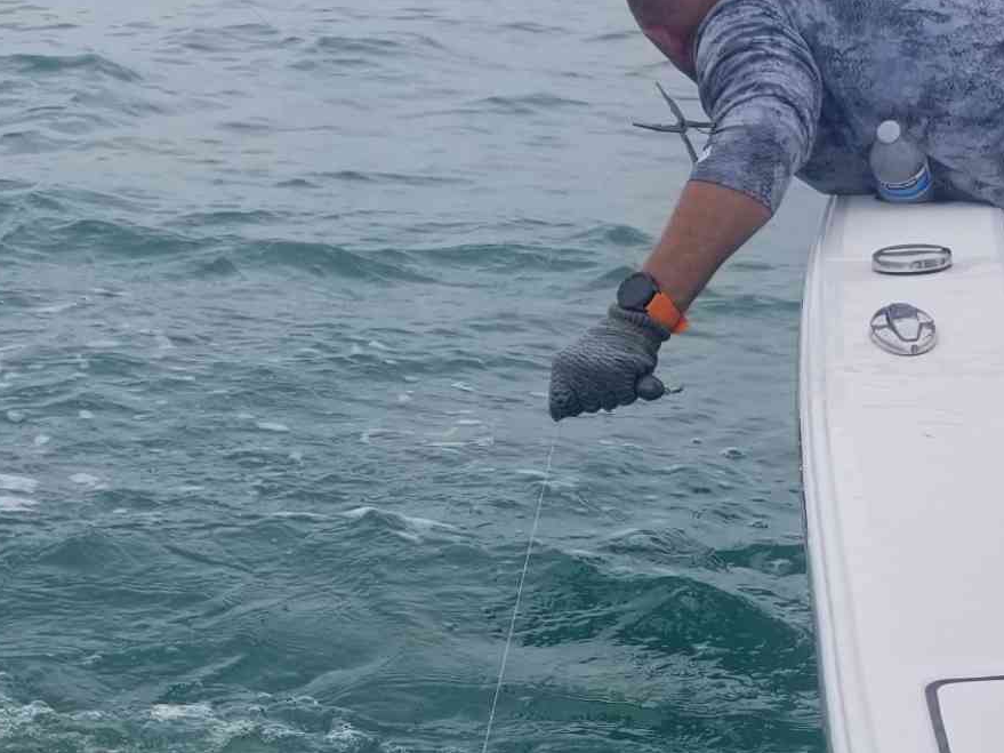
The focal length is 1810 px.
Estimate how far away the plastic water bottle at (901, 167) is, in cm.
419.5
